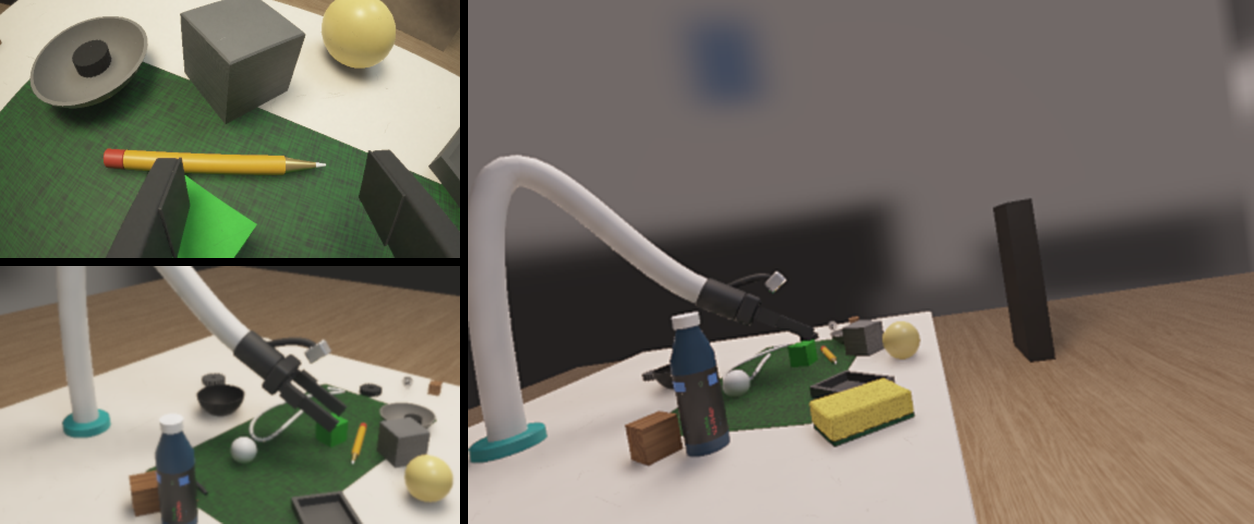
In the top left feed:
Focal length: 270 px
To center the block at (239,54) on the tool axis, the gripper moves 15 millimeters left and 38 millimeters up.
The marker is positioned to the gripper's left.
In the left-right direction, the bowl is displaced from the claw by 148 millimeters left.
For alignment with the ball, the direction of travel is right.
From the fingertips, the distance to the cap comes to 172 millimeters.
